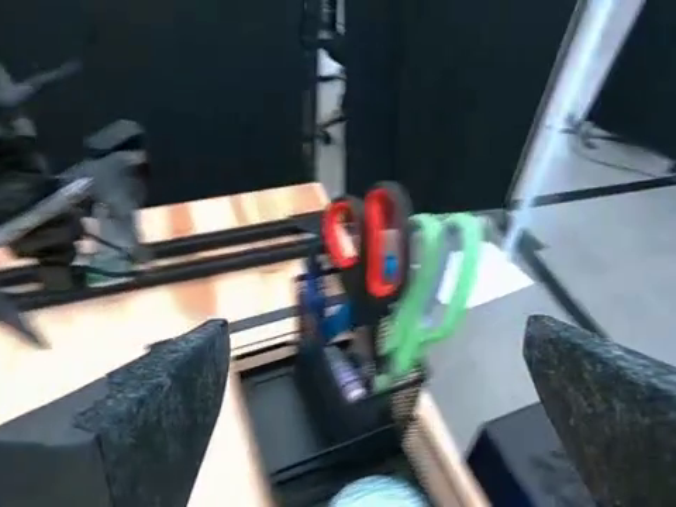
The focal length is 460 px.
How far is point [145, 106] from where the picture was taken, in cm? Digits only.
126.6
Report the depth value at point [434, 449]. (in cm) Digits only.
47.4
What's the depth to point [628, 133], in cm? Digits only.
240.9
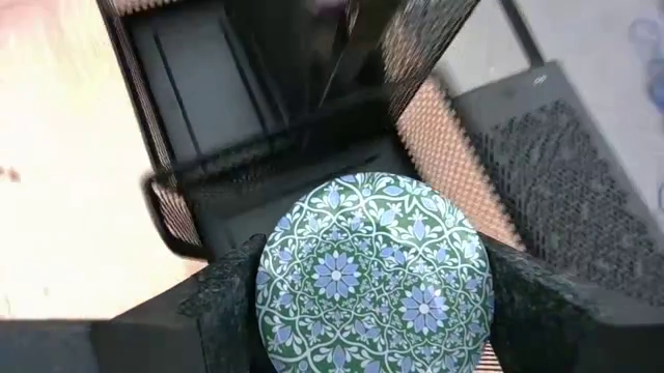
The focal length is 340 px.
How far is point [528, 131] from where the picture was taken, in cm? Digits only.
52.6
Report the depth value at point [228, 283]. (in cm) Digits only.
6.9
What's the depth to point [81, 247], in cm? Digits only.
27.7
